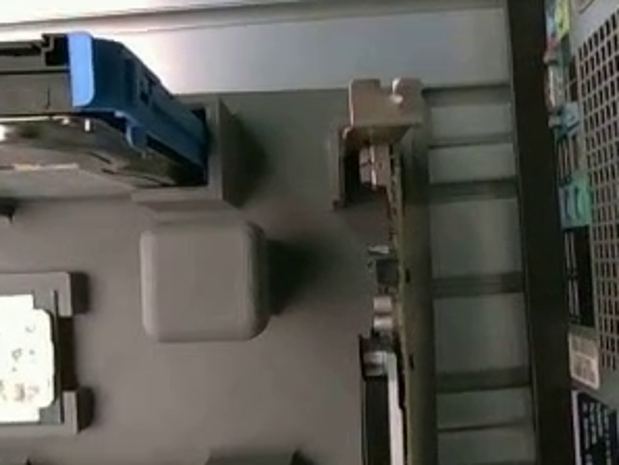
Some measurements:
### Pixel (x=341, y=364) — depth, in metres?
0.334 metres

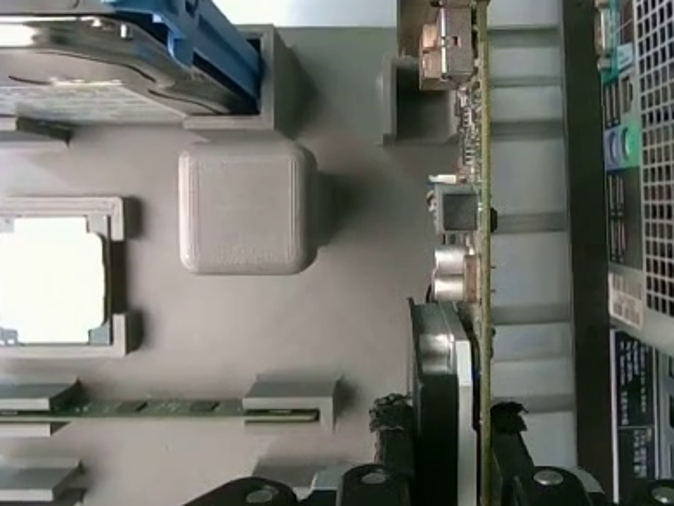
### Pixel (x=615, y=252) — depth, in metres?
0.258 metres

